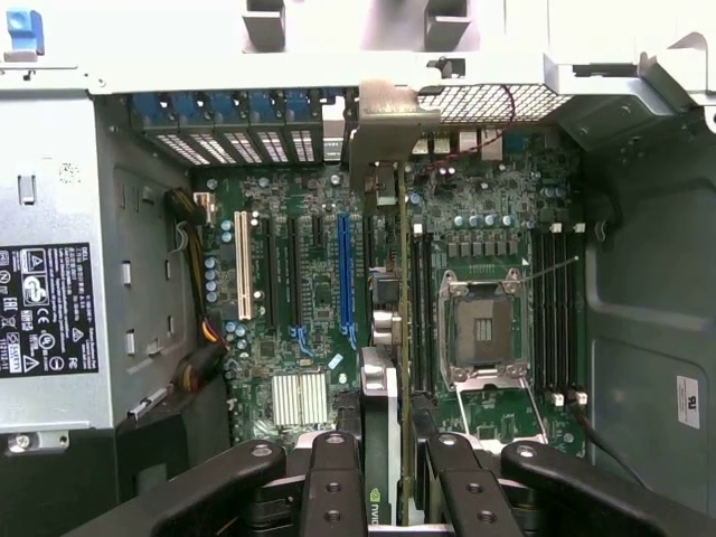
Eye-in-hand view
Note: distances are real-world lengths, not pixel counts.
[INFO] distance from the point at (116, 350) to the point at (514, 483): 8.1 inches
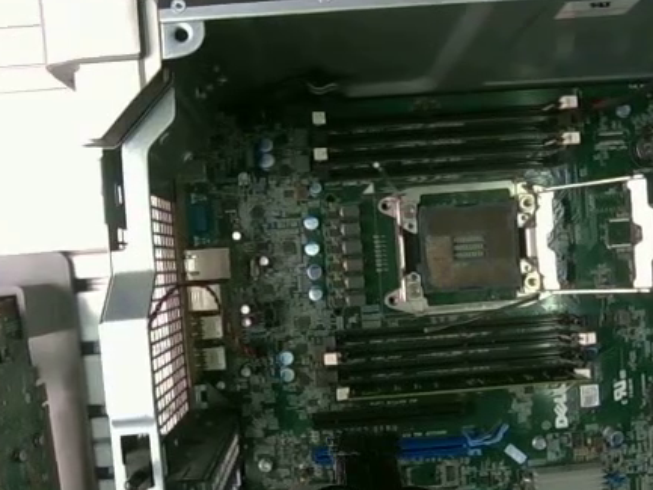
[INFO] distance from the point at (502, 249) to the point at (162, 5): 9.1 inches
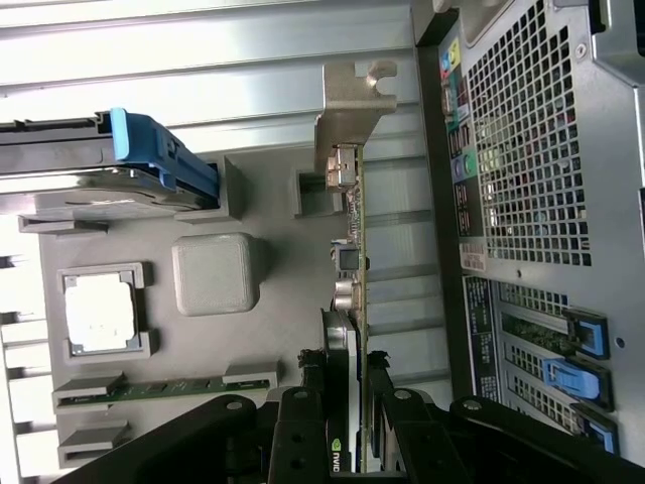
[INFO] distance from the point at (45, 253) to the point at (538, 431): 12.0 inches
